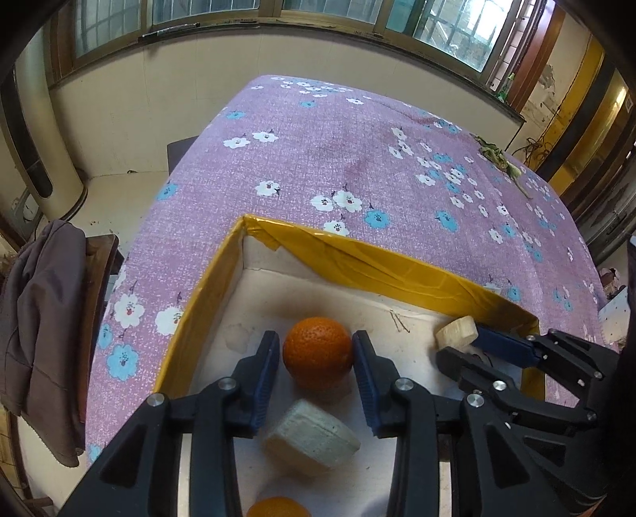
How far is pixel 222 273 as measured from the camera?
110 mm

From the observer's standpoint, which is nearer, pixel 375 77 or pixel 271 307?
pixel 271 307

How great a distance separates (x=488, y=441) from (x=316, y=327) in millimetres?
84

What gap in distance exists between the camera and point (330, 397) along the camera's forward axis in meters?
0.119

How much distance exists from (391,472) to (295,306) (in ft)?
0.382

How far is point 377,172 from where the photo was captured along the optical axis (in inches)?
9.18

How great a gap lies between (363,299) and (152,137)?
56.82 inches

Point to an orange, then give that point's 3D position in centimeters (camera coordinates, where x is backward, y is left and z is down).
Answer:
(318, 352), at (-10.0, -0.2, 3.3)

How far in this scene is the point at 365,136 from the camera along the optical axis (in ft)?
0.857

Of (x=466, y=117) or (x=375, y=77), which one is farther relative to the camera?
(x=466, y=117)

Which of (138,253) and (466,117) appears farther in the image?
(466,117)

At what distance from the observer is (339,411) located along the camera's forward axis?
0.380ft

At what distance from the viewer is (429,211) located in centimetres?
21.9

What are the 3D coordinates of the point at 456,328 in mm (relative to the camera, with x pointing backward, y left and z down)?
(-136, -92, 35)

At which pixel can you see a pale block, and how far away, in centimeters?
[314, 438], 8.2 centimeters

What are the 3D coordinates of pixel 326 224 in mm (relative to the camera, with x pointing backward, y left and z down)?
(-184, -9, -38)

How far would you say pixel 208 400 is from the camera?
0.067 m

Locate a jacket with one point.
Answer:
(40,338)

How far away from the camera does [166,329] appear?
0.118 metres

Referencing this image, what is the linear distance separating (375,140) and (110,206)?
4.916 ft
